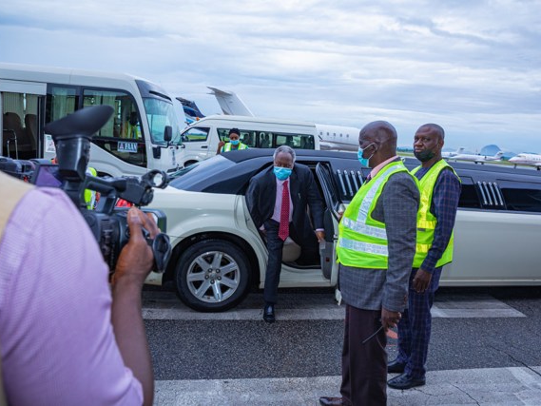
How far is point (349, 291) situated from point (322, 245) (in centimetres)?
197

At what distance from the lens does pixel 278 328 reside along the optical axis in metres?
4.61

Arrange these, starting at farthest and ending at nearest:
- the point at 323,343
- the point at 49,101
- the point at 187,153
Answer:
1. the point at 187,153
2. the point at 49,101
3. the point at 323,343

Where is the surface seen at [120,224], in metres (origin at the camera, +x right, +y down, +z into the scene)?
(-0.37, 0.05, 1.21)

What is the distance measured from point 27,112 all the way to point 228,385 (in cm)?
916

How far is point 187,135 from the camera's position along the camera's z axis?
17.7m

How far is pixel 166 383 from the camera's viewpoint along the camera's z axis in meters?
3.51

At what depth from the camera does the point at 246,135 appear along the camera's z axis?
1781 centimetres

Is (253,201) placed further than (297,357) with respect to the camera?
Yes

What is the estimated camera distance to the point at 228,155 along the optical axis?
5.61 m

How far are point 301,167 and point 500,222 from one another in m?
2.32

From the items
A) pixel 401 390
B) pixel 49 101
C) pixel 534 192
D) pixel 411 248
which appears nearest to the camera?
pixel 411 248

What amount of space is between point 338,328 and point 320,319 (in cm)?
29

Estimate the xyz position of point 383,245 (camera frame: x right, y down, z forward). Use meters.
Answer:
(0.64, 0.24, 2.72)

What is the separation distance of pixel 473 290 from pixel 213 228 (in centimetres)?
353

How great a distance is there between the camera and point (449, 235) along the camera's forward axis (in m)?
3.41

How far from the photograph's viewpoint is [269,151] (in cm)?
563

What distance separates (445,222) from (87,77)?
9.47 metres

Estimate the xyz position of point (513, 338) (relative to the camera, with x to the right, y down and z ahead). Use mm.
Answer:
(2351, 1304, 4623)

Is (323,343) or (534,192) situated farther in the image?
(534,192)

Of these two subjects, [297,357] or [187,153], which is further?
[187,153]

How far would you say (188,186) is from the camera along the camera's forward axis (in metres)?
5.10

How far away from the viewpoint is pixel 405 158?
18.4ft
